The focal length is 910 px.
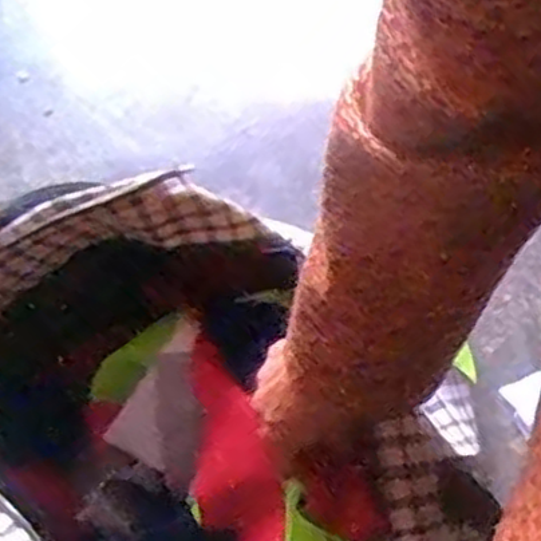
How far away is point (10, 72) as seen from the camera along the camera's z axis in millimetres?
984

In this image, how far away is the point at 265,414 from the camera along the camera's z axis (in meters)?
0.572

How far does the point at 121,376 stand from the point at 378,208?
309 millimetres

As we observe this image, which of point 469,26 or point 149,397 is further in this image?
point 149,397

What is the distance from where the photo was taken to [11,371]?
2.211ft

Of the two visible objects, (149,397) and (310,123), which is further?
(310,123)

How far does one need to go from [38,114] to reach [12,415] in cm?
38.3

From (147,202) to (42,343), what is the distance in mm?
144

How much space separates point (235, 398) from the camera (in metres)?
0.673

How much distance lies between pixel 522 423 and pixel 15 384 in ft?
1.319

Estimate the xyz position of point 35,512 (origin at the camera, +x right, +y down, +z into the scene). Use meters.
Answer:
(-0.168, 0.175, 0.672)

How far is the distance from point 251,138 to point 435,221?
0.510 m

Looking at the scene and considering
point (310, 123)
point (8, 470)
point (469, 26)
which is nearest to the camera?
point (469, 26)

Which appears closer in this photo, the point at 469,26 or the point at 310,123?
the point at 469,26

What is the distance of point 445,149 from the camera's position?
0.398 metres

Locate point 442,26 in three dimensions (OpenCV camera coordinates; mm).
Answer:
(62, -87, 334)

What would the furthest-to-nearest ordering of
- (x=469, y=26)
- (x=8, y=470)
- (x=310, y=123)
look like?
(x=310, y=123) > (x=8, y=470) > (x=469, y=26)

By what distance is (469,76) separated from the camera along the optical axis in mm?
347

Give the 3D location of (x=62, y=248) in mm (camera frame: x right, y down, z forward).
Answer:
(-137, -13, 641)

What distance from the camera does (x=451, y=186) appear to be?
0.419m

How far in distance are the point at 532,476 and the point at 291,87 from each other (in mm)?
1602

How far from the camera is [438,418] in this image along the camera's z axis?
627 millimetres

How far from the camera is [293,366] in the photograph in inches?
21.06
